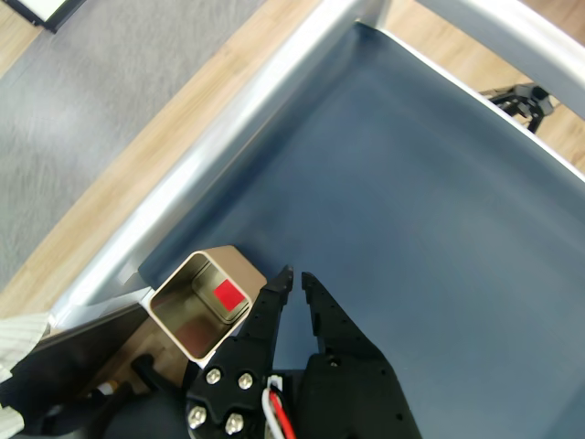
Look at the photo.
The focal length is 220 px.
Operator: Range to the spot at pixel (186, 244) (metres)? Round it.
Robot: Roughly 0.26 m.
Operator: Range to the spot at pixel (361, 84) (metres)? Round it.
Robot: Roughly 0.27 m.
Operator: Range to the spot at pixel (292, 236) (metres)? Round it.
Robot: Roughly 0.26 m.
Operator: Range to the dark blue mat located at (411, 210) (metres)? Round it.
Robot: Roughly 0.25 m.
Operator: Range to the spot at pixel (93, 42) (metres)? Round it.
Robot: Roughly 1.04 m.
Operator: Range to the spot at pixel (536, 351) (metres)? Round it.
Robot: Roughly 0.24 m.
